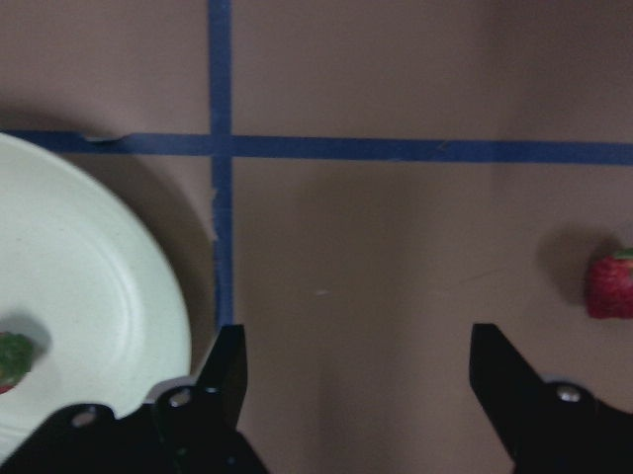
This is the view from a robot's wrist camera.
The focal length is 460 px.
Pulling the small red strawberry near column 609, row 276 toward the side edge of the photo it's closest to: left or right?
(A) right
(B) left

(A)

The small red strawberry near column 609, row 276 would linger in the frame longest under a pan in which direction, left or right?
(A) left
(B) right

(B)

